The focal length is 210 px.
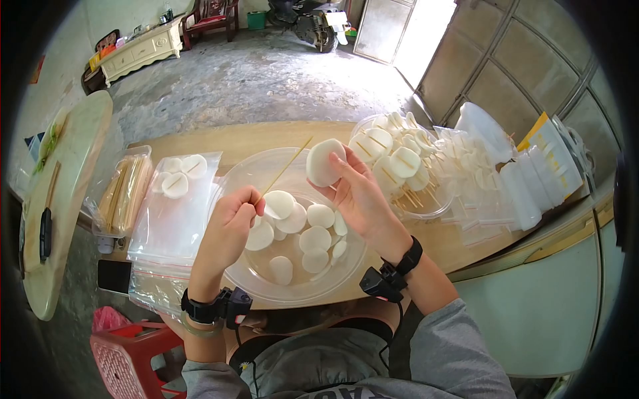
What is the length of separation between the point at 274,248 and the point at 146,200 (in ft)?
0.912

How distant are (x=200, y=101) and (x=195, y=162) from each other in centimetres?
138.1

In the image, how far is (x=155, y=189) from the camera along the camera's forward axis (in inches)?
12.18

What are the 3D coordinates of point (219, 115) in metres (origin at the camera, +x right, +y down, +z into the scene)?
(-0.712, -0.616, 1.263)

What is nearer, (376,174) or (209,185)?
(376,174)

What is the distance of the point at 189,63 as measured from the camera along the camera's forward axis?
4.865 feet

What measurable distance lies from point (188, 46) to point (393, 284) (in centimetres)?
306.1

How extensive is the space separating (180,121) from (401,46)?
2263 mm

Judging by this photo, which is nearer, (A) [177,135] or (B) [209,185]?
(B) [209,185]

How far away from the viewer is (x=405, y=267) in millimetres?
251

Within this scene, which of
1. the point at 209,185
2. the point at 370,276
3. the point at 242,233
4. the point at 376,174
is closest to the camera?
the point at 242,233

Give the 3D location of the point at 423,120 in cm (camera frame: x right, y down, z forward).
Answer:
(97.6, -74.5, 161.8)

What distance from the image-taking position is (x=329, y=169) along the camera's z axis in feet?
0.855

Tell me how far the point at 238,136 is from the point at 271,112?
3.259ft

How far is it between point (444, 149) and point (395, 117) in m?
0.169

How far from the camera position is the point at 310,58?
5.865 ft

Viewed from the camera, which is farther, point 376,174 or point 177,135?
point 177,135

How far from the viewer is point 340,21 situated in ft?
4.671

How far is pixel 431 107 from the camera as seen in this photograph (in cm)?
154.9

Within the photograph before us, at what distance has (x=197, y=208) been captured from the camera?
31.8 cm

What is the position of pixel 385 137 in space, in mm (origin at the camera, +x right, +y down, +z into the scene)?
(112, -105, 317)

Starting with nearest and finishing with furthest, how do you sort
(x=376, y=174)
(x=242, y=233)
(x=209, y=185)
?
1. (x=242, y=233)
2. (x=376, y=174)
3. (x=209, y=185)

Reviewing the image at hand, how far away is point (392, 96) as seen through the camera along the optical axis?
163.4cm
